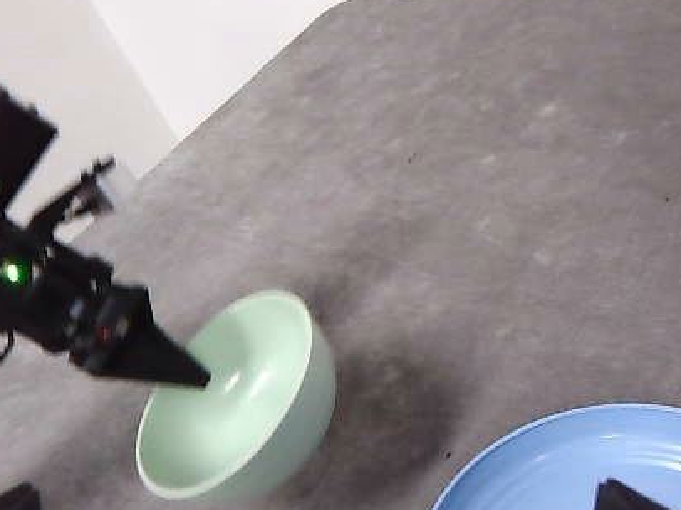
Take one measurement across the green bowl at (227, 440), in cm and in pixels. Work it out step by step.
Real span: about 13.4 cm
Edge pixels: (154, 494), (320, 328)
Span in pixels = sqrt((320 - 154)^2 + (494 - 328)^2) = 235 px
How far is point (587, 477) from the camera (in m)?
0.404
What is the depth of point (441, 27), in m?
0.832
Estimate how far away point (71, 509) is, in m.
0.555
